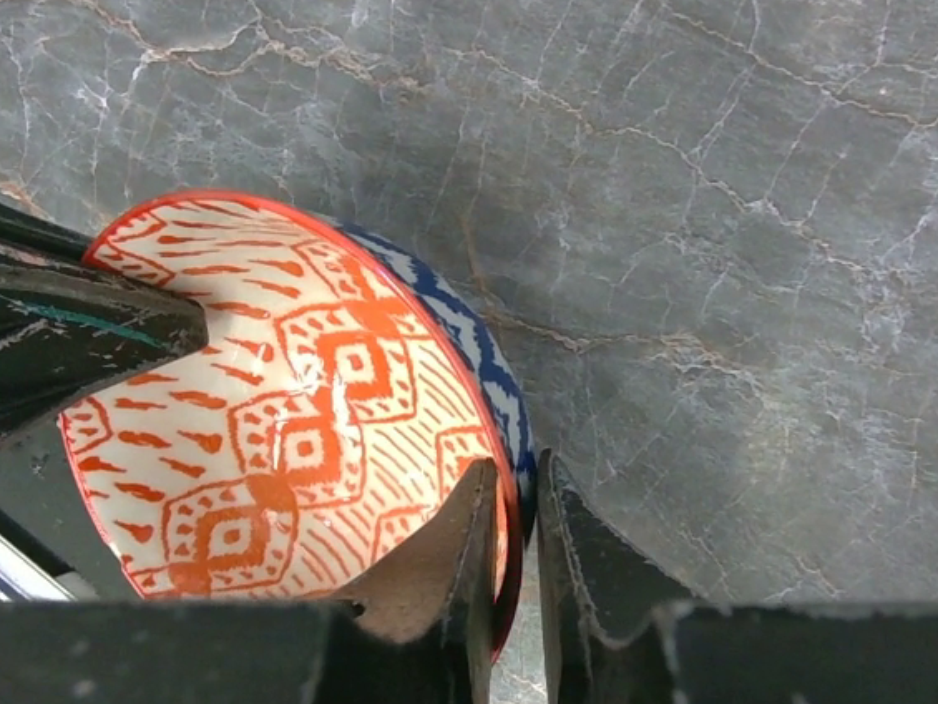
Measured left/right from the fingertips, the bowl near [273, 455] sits 2.5 in to the left.
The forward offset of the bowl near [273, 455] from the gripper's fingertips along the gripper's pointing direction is 1.0 in.
